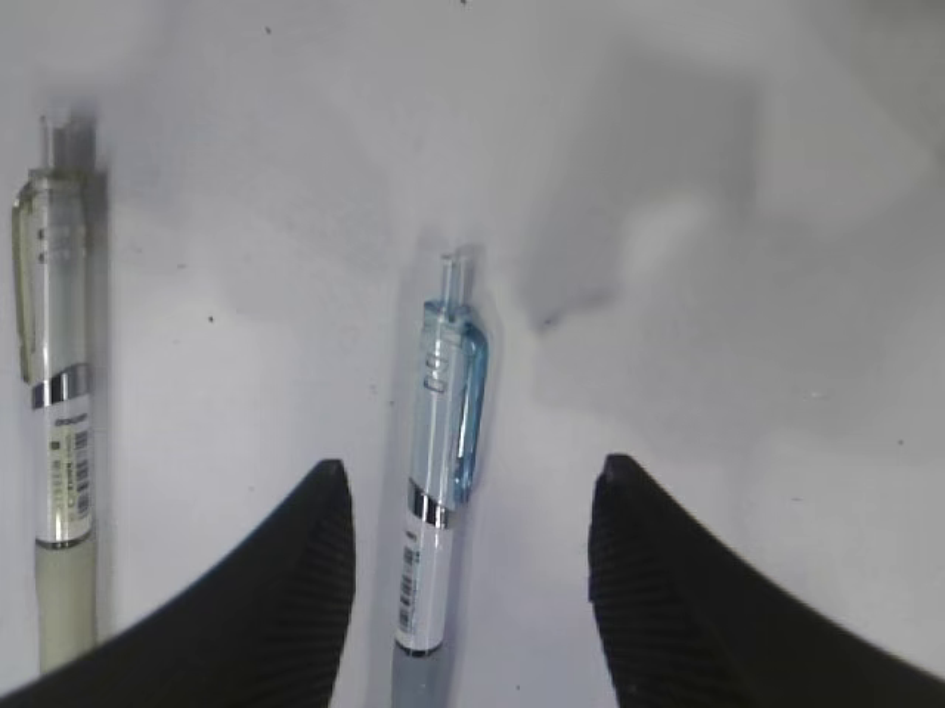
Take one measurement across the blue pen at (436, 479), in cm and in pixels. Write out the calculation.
Real size ~ 1.5 cm
Endpoints: (410, 477), (471, 482)
Size in the image = sqrt((471 - 410)**2 + (482 - 477)**2) = 61 px
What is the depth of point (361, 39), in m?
0.154
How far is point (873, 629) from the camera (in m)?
0.188
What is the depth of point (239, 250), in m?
0.163
